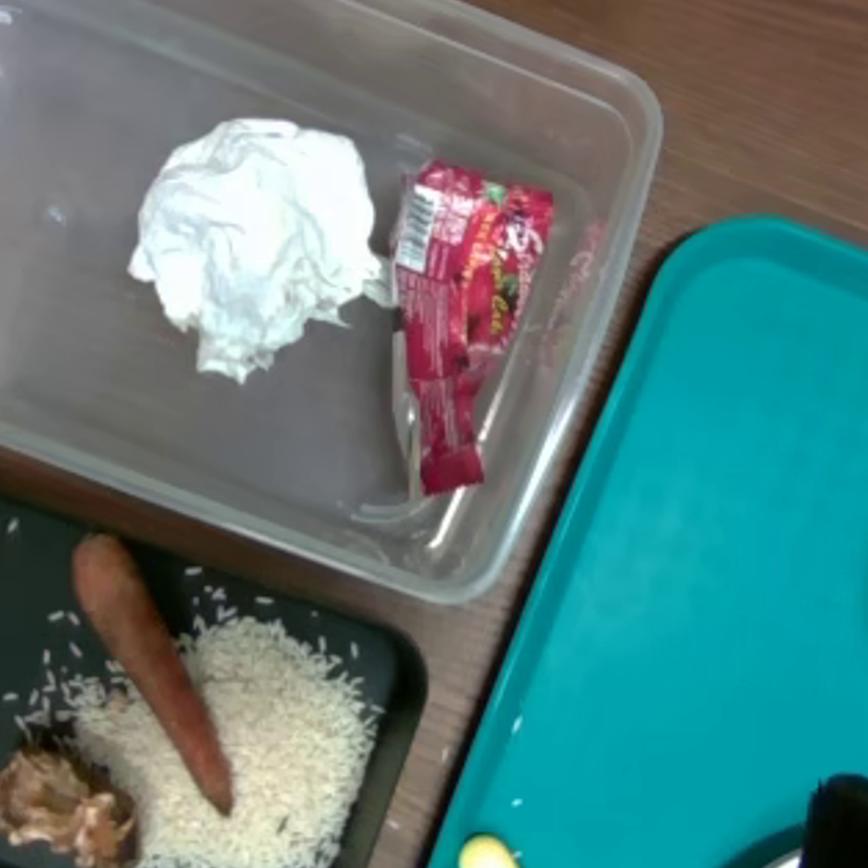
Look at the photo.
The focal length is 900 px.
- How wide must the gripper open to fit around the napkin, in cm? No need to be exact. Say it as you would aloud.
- Ten centimetres
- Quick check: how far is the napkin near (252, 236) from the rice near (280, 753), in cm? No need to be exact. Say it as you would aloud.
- Twenty-one centimetres
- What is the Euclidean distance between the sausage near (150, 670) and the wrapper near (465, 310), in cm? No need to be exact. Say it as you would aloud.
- Twenty centimetres
